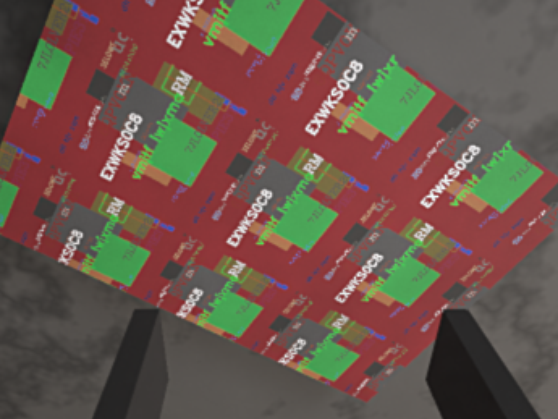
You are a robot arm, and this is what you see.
Is the gap between the camera and the book at (253,152) smaller than 0.1 m? Reply YES or NO. NO
What depth does the camera see pixel (107,181) at, in meters? A rough figure will do. Leave out the unit. 0.18
Measure pixel (107,181) to the book at (253,152), straight line. Measure in meters. A rough figure will do. Leave out the unit. 0.06
please estimate depth for pixel (220,126)
Measure in meters. A rough figure will do. Leave out the unit. 0.17
At what distance from the camera does pixel (285,183) appear, in meters? A rough figure will do. Leave out the unit. 0.18
Camera distance of pixel (416,259), in meters? A rough figure will do. Leave out the unit. 0.21
What's the distance to pixel (440,112) from the camera position, in meters? A rough figure will do. Leave out the unit. 0.18
